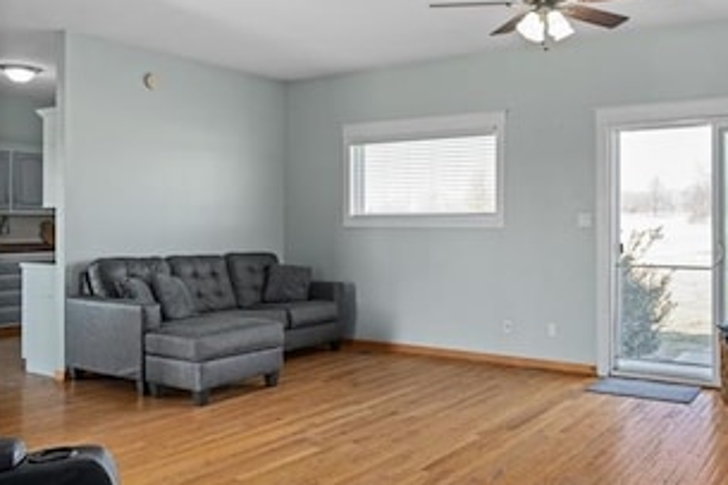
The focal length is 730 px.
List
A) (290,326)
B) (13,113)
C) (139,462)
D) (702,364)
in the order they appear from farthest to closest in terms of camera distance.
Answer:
(13,113), (290,326), (702,364), (139,462)

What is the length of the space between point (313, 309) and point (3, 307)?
435 cm

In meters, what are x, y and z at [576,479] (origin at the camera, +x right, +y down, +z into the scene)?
(1.03, 1.13, 3.42)

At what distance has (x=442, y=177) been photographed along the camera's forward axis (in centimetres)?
663

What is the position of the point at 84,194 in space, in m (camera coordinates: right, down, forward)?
(-2.13, -0.38, 6.04)

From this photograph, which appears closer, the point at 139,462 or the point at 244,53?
the point at 139,462

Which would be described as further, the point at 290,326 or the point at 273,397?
the point at 290,326

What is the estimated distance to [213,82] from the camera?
23.1 ft

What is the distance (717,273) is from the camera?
197 inches

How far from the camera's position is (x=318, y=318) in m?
6.71

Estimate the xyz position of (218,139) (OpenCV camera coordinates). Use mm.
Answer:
(-1331, -980, 7107)

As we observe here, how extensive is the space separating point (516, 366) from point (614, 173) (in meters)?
1.81

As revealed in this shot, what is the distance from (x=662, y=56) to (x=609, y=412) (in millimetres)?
2670

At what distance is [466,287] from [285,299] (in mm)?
1686

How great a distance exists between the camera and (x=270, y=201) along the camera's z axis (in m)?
7.67

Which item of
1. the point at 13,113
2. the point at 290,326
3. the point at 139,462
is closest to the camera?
the point at 139,462

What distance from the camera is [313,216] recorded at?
24.9 ft

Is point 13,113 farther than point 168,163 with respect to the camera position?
Yes

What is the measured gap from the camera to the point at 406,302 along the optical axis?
6.84 meters

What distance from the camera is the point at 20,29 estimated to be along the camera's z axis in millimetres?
5902

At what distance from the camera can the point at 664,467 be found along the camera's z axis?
3.51 meters

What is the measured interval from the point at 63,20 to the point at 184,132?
1481 millimetres

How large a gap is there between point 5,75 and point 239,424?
14.7ft
